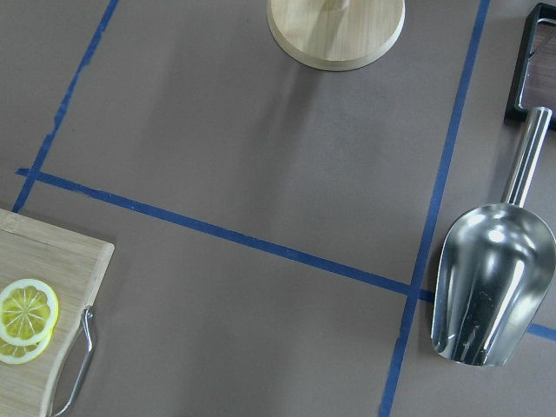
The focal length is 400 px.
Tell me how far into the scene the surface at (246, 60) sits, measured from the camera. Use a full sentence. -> Relative to the camera, the surface at (246, 60) sits at a depth of 43.4 centimeters.
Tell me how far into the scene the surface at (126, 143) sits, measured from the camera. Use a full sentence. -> Relative to the camera, the surface at (126, 143) sits at a depth of 41.7 centimeters.
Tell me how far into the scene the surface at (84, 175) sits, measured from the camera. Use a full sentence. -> Relative to the camera, the surface at (84, 175) sits at a depth of 41.0 centimeters.
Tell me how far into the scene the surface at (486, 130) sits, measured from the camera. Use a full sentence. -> Relative to the camera, the surface at (486, 130) sits at a depth of 41.1 centimeters.
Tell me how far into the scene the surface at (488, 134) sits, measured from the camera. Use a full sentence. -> Relative to the camera, the surface at (488, 134) sits at a depth of 41.1 centimeters.
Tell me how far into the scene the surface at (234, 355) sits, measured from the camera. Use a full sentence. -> Relative to the camera, the surface at (234, 355) sits at a depth of 37.0 centimeters.
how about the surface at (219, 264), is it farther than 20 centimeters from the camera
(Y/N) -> Y
